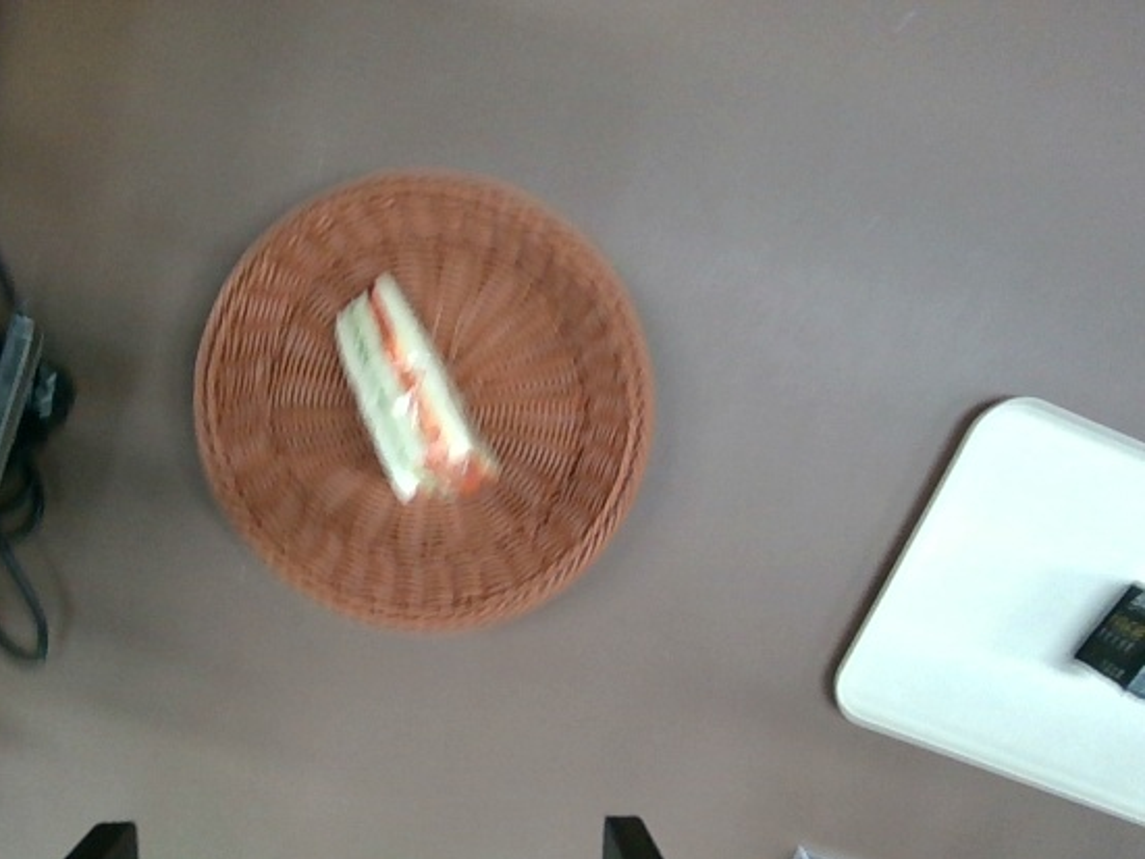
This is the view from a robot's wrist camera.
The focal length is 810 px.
How wide is the sandwich from the gripper's point of view (millimeters)? A rough figure will do.
=> 56 millimeters
What's the minimum gripper opening that fits around the round reddish-brown basket (millimeters)? A rough figure will do.
=> 295 millimeters
What is the distance between the round reddish-brown basket at (522, 550) and the cream tray at (981, 622), measured point to point (millimeters)? A rough figure will do.
=> 361 millimeters
Need the closer of the sandwich and the cream tray to the camera.
=> The sandwich
